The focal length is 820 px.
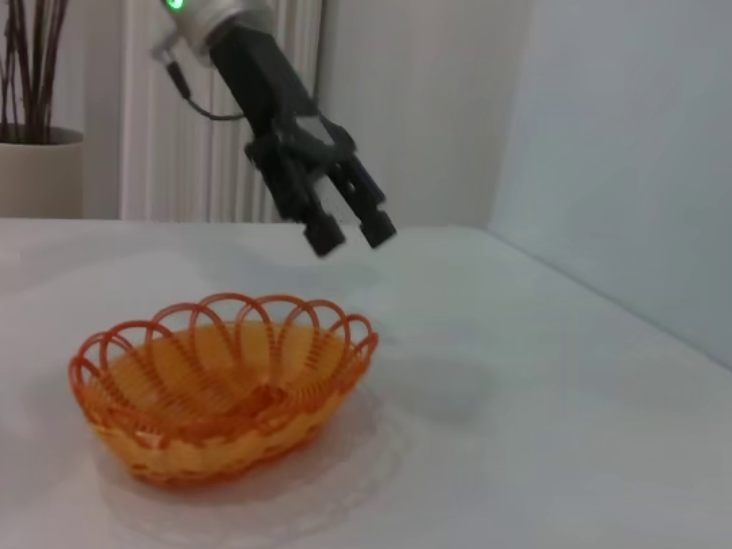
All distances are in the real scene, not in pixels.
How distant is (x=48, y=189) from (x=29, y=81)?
1.453ft

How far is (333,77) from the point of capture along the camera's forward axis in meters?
1.80

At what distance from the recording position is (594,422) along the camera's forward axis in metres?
0.47

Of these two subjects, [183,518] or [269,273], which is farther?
[269,273]

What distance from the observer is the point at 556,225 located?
2.565 feet

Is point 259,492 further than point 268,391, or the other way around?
point 268,391

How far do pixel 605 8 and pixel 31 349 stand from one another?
0.55 metres

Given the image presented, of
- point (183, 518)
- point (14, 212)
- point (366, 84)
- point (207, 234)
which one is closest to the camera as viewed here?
point (183, 518)

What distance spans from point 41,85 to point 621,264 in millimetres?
2046

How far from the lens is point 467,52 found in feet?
4.09

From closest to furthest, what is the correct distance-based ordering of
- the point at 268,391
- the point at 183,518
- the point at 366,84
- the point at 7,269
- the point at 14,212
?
1. the point at 183,518
2. the point at 268,391
3. the point at 7,269
4. the point at 366,84
5. the point at 14,212

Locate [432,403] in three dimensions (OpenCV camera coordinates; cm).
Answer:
(3.8, 7.4, 46.5)

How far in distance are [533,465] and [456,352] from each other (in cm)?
14.3

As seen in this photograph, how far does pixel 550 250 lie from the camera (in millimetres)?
788

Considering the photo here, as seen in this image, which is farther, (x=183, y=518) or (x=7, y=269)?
(x=7, y=269)

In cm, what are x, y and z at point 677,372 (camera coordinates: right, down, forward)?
(21.0, 6.6, 55.4)

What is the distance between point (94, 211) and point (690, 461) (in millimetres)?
1766

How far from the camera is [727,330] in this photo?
1.927ft

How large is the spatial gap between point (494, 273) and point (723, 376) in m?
0.23

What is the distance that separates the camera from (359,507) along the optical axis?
1.167 ft

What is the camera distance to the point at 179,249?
0.69 meters

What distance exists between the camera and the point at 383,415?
0.44 m

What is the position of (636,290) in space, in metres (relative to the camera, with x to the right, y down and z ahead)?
(0.223, 0.013, 0.676)
